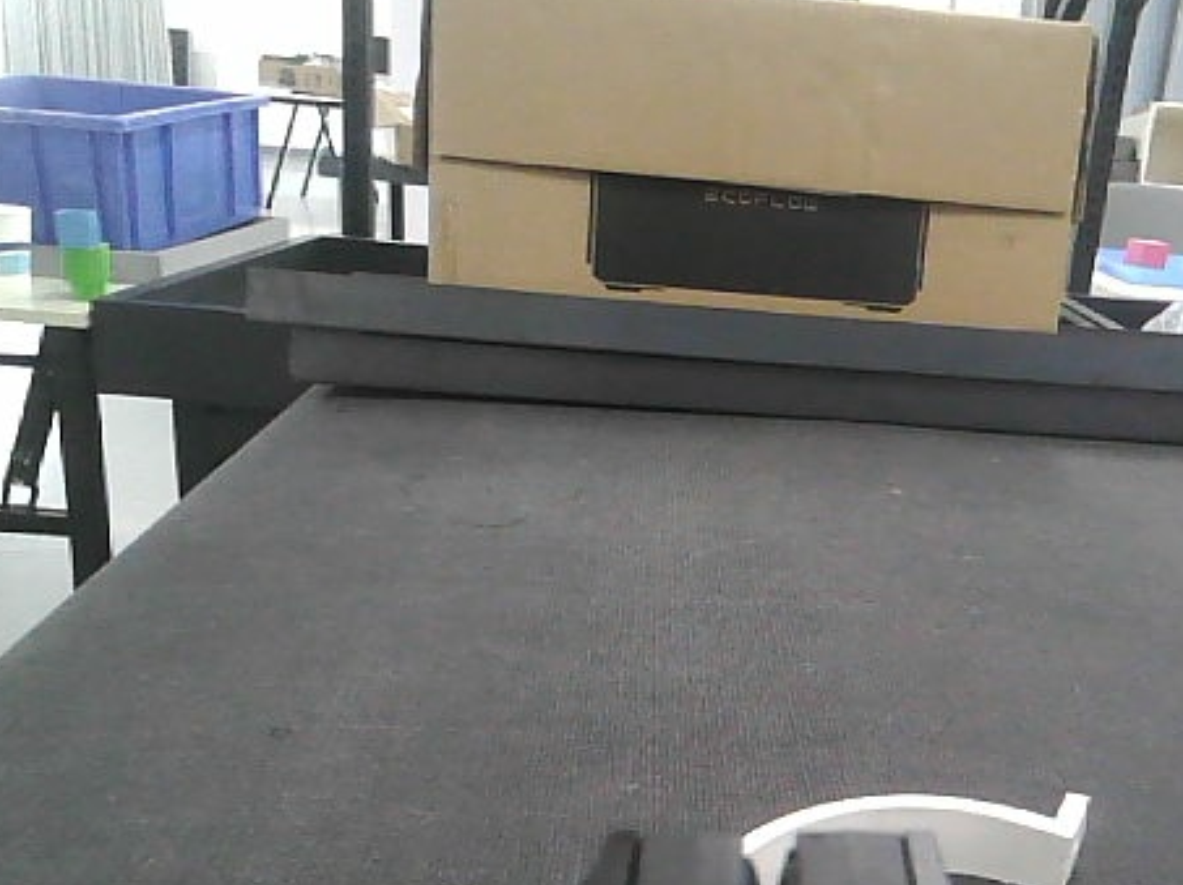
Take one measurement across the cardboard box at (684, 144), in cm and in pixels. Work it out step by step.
Physical size ≈ 45.3 cm
Edge pixels: (433, 123), (1074, 178)
Apparent size = √((1074 − 433)² + (178 − 123)²) = 643 px
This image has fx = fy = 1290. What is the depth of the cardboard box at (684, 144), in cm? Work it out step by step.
Distance = focal length × physical size / apparent size = 1290 × 45.3 / 643 = 90.9 cm
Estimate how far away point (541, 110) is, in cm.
88.8
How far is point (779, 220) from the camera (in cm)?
92.2
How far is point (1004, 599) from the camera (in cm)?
64.2
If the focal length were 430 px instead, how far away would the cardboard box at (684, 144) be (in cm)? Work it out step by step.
Distance = focal length × physical size / apparent size = 430 × 45.3 / 643 = 30.3 cm
